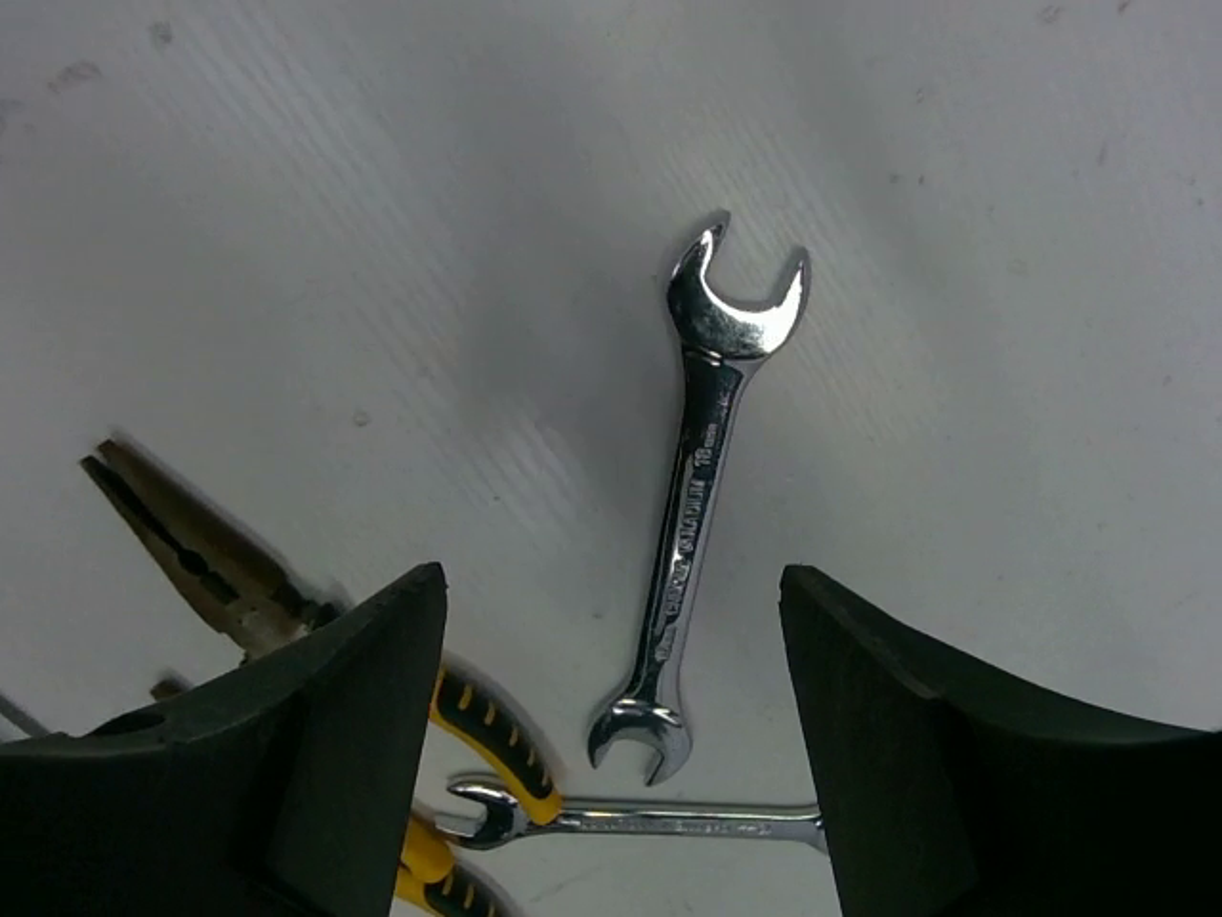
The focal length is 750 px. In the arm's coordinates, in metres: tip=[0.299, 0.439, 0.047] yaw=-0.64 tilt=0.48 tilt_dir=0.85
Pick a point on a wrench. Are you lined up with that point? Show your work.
Wrench: at (728, 339)
Going straight down, the gripper lands at: (601, 476)
Gap right in the image ≈ 0.031 m
Gap up in the image ≈ 0.037 m
Image right, in the arm's axes = (cos(yaw), sin(yaw)) = (cos(-0.64), sin(-0.64)) = (0.802, -0.597)
Image up, in the arm's axes = (-sin(yaw), cos(yaw)) = (0.597, 0.802)
Move = gap right × image right + gap up × image up = 0.031 × (0.802, -0.597) + 0.037 × (0.597, 0.802) = (0.047, 0.011) m
New position = tip + move = (0.299, 0.439) + (0.047, 0.011) = (0.346, 0.450) m
Distance to move = √(0.047² + 0.011²) = 0.048 m
Lined up (within 0.02 m)? 0.048 ≥ 0.02, so no
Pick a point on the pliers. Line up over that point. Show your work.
Pliers: at (226, 577)
Going straight down, the gripper lands at: (601, 476)
Gap right in the image ≈ -0.101 m
Gap up in the image ≈ -0.024 m
Image right, in the arm's axes = (cos(yaw), sin(yaw)) = (cos(-0.64), sin(-0.64)) = (0.802, -0.597)
Image up, in the arm's axes = (-sin(yaw), cos(yaw)) = (0.597, 0.802)
Move = gap right × image right + gap up × image up = -0.101 × (0.802, -0.597) + (-0.024) × (0.597, 0.802) = (-0.095, 0.041) m
New position = tip + move = (0.299, 0.439) + (-0.095, 0.041) = (0.204, 0.480) m
Distance to move = √((-0.095)² + 0.041²) = 0.103 m
Already lined up (within 0.02 m)? 0.103 ≥ 0.02, so no
